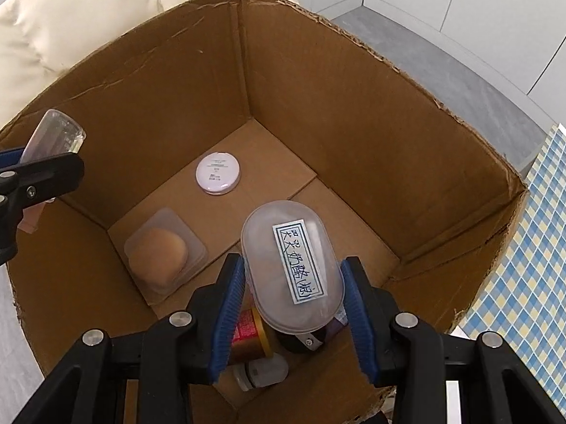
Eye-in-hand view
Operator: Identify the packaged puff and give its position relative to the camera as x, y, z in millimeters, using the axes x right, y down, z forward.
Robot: (-132, 68, 287)
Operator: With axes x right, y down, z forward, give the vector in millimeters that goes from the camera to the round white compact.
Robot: (-88, -18, 362)
